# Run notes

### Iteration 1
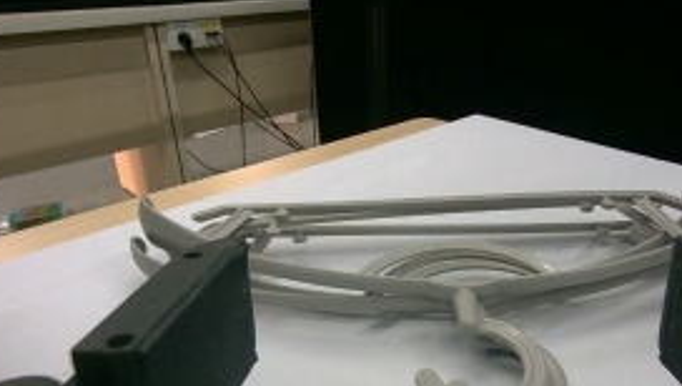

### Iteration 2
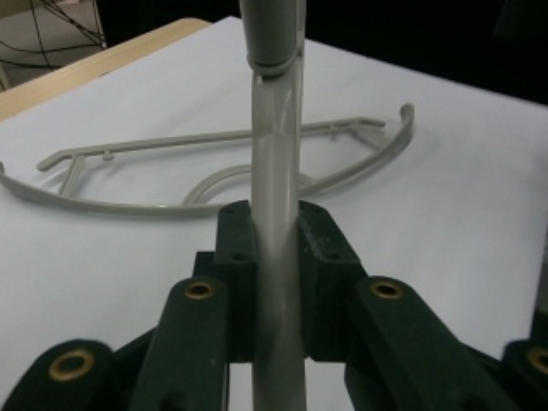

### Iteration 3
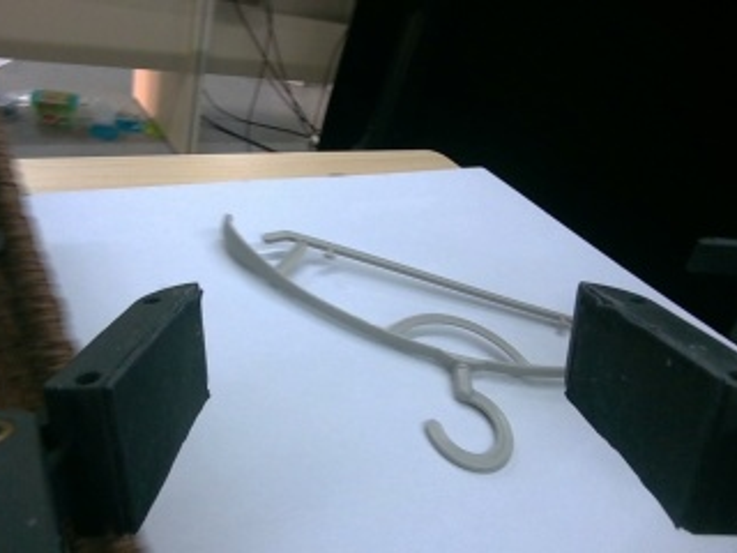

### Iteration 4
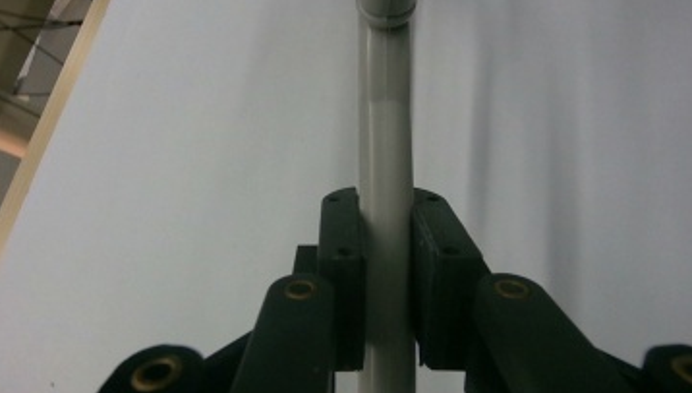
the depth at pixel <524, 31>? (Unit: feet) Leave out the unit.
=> 0.7
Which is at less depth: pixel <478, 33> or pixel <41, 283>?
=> pixel <478, 33>
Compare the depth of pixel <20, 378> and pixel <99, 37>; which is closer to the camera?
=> pixel <20, 378>
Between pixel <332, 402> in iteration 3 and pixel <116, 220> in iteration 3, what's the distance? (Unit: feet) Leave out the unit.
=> 0.8
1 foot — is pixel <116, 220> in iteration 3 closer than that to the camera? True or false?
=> False.
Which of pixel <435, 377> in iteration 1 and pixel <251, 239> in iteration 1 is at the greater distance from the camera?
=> pixel <251, 239> in iteration 1
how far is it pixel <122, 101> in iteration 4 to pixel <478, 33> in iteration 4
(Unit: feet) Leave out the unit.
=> 1.0
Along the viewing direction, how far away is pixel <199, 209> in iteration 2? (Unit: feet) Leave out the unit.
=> 1.0
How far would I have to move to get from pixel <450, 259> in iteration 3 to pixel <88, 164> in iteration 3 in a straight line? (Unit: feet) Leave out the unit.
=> 1.2
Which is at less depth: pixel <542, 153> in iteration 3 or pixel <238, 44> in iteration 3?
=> pixel <542, 153> in iteration 3
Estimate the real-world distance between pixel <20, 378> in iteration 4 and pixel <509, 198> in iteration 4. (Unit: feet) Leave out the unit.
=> 1.1
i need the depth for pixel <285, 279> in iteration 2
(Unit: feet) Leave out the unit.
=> 0.3
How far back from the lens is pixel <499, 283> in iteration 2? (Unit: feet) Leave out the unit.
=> 1.0
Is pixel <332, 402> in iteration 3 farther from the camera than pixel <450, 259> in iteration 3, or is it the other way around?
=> pixel <450, 259> in iteration 3
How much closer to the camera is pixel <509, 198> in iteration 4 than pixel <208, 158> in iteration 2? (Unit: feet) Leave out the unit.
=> 0.6
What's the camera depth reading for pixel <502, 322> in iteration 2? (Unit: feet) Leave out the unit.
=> 0.9
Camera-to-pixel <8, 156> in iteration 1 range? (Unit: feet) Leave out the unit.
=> 5.0
